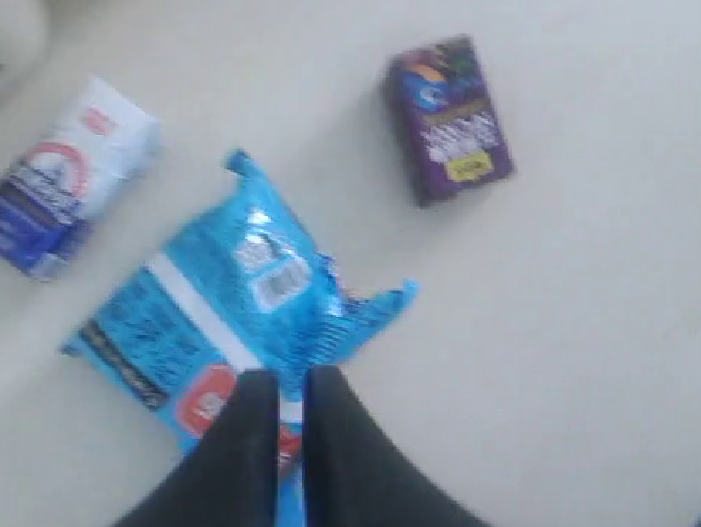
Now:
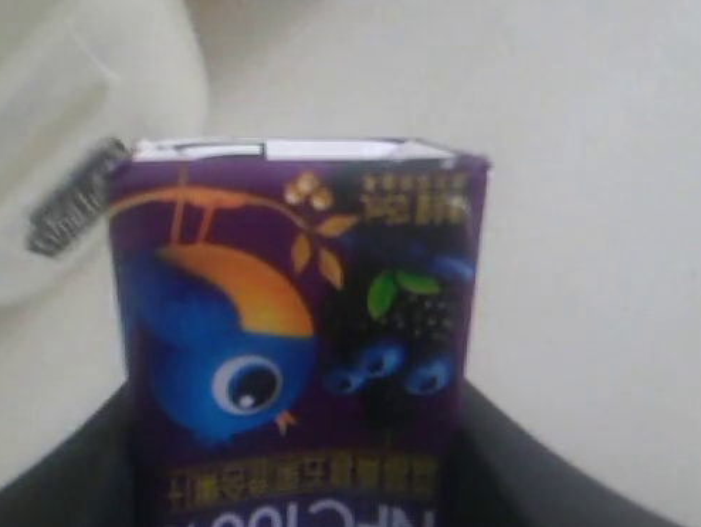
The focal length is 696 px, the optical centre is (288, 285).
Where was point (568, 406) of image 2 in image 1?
[516, 31]
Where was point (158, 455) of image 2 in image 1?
out of view
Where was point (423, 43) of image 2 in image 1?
out of view
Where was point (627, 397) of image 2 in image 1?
[552, 24]
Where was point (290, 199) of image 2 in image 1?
out of view
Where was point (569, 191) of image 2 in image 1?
out of view
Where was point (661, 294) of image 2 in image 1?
out of view
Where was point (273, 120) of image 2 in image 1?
out of view
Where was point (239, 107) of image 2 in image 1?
out of view
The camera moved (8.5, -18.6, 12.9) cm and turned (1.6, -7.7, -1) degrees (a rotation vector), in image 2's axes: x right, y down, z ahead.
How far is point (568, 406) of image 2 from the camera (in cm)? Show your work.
Match in image 1: (516, 31)
Lens distortion: small
Without the rotation = (516, 31) rotated by (-1.6, 7.7, 1) degrees = (627, 44)
Disparity in y = 44 - 406 = -362 px
Pixels from centre = 44 - 285 = -241 px
Depth = (focal length * move down - pixels from centre * move ahead) / disparity = (696 * (-18.6) - (-241) * 12.9) / (-362) = (-12945.6 - (-3108.9)) / (-362) = -9836.7 / (-362) = 27.2 cm
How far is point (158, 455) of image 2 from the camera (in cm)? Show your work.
Match in image 1: out of view, so can't triangulate
Estimated depth ~ 9.5 cm
